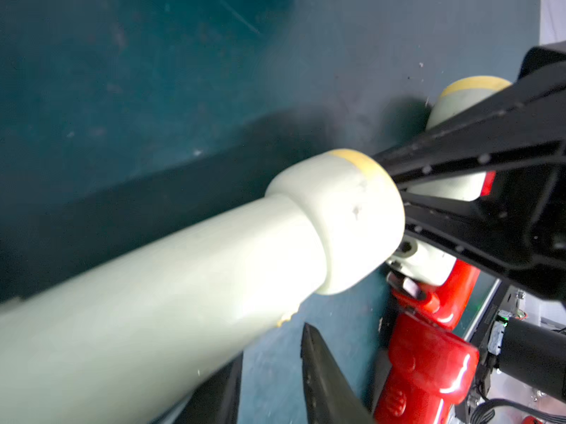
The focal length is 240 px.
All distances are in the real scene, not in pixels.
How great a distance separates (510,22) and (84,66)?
0.385 metres

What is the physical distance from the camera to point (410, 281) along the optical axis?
0.484 ft

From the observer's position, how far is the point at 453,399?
0.471 feet

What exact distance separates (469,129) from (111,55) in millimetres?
111

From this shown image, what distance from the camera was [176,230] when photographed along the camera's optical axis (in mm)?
81

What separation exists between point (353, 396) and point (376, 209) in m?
0.050

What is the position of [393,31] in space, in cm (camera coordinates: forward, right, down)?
(14.1, 6.5, -10.0)

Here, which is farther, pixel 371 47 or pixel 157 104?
pixel 371 47

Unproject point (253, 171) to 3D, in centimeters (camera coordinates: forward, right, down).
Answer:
(9.6, -1.2, -1.6)

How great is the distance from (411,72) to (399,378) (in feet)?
0.593

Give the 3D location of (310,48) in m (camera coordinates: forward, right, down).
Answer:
(0.106, 0.012, -0.069)

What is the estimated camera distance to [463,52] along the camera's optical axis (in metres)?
0.198

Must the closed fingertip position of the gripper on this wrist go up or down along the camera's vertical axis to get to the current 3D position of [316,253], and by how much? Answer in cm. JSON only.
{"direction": "up", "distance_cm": 3.6}

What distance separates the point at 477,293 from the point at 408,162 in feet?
0.933

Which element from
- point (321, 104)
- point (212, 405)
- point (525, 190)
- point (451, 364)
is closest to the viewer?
point (212, 405)

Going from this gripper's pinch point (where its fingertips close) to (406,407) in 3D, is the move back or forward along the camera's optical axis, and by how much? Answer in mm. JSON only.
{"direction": "forward", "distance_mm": 49}

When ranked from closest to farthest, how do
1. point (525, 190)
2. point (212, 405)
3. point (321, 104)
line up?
1. point (212, 405)
2. point (525, 190)
3. point (321, 104)

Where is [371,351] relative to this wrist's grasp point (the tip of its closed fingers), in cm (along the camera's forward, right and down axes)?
(6.6, 6.2, 3.9)

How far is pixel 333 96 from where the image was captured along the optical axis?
11.8 centimetres

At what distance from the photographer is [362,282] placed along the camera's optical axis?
0.147 meters

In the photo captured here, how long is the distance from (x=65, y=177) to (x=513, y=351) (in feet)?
1.376

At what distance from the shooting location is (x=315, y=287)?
7.8 centimetres

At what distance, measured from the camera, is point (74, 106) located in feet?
0.202

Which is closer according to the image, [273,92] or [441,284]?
[273,92]

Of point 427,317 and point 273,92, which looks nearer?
point 273,92

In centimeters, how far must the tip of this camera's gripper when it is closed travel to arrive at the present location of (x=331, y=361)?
2.9

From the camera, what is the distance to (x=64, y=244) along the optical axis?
2.51 inches
